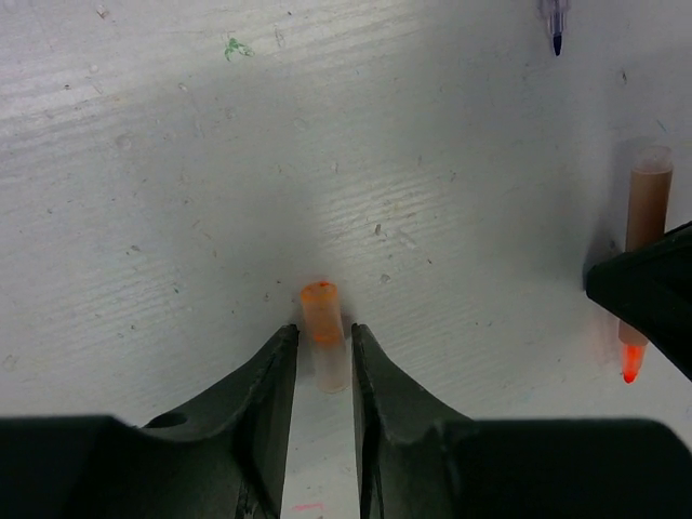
**Which is nearer to us in this shot, point (479, 376) or the desk seen at (163, 162)?**
The desk seen at (163, 162)

**Report the depth value at the orange cap seen at (321, 308).**
Approx. 14.8 centimeters

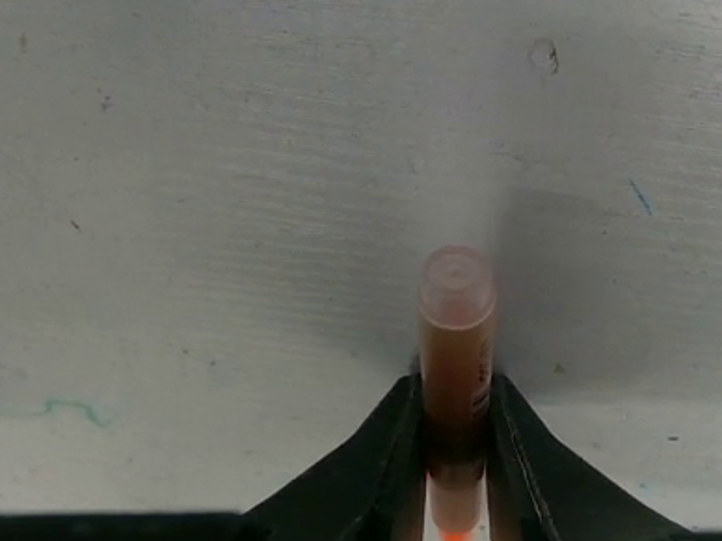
**Which is nearer to us in this shot, the bare-tipped pen seen at (458, 307) or point (101, 361)?**
The bare-tipped pen seen at (458, 307)

**Report the depth value at point (696, 357).**
Approx. 12.8 centimeters

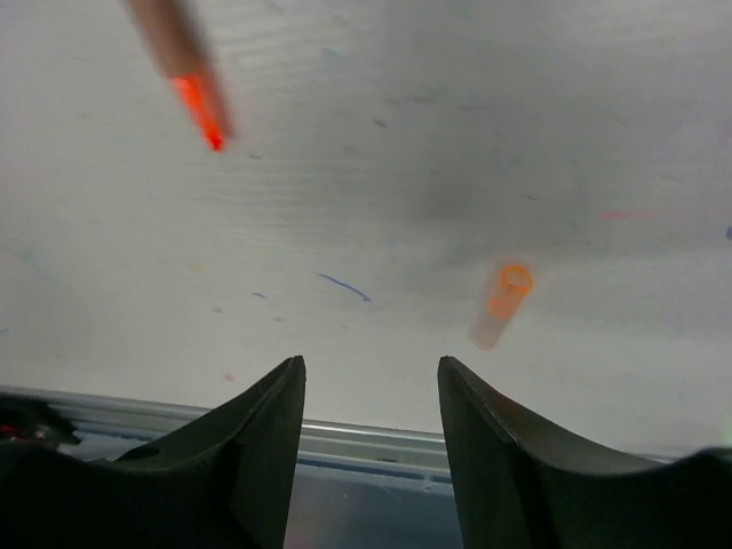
**Which is nearer to us in this shot, point (230, 320) or point (619, 76)?**
Point (619, 76)

**Report the depth value at the pale-orange cap seen at (501, 303).**
Approx. 17.8 centimeters

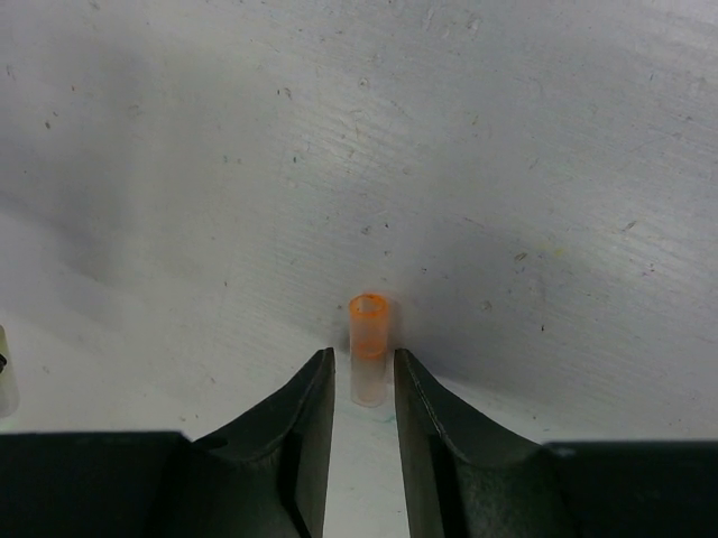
**Which is nearer to us in this shot, point (432, 176) or point (591, 76)?**
Point (591, 76)

**Report the depth value at the small cap seen at (369, 336).**
Approx. 14.4 centimeters

